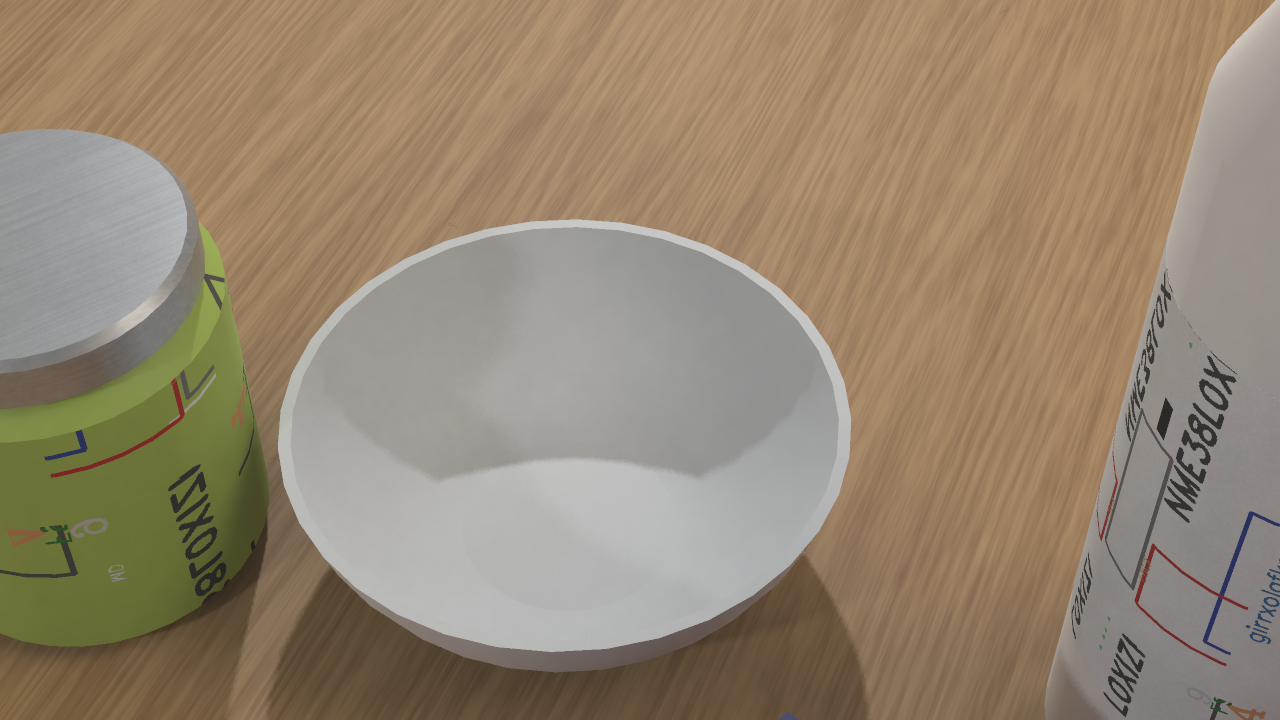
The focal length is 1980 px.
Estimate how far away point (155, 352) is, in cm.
43.9
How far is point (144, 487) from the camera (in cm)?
45.3
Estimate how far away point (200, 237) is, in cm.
45.2
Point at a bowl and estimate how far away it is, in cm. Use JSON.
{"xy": [565, 442], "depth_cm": 53.1}
